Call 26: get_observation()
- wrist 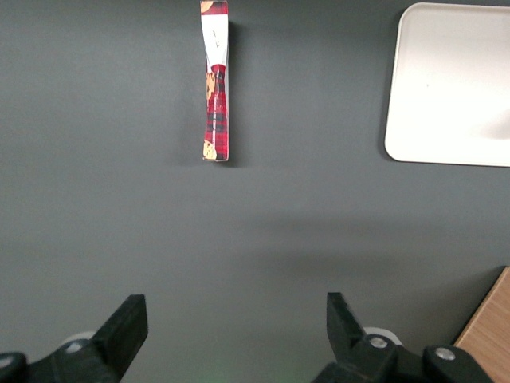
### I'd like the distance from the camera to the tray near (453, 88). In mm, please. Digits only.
542

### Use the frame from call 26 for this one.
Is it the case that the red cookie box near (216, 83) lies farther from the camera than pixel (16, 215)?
No

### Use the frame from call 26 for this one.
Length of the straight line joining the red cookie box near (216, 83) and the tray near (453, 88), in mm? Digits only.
417

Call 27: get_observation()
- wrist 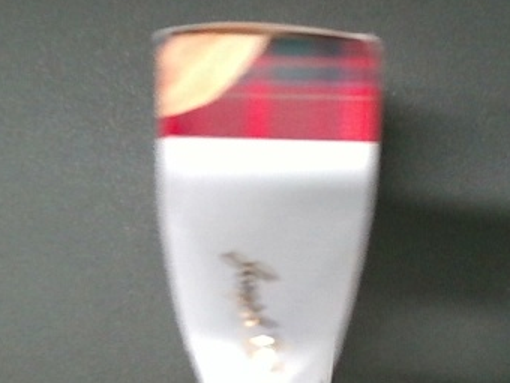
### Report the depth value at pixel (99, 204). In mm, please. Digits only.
192

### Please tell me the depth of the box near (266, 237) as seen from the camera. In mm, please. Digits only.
109

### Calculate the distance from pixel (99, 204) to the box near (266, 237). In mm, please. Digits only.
97

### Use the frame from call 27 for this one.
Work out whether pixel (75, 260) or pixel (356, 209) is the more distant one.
pixel (75, 260)

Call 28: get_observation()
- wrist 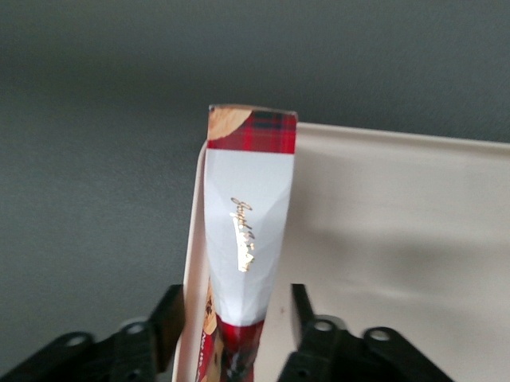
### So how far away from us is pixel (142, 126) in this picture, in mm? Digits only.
223

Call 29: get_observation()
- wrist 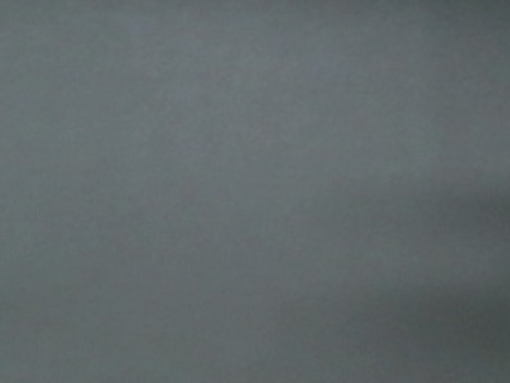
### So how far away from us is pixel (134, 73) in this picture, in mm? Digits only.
519

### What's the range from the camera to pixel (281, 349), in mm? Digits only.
534

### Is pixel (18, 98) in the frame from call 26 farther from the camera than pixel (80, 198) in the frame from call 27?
Yes

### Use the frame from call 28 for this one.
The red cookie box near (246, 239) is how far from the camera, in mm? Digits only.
123

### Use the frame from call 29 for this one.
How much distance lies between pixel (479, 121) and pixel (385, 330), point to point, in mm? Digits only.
165

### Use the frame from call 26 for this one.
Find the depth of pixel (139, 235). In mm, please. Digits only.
592

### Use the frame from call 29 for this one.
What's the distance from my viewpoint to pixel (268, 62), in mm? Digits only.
501

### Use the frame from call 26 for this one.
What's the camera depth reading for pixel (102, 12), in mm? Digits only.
519

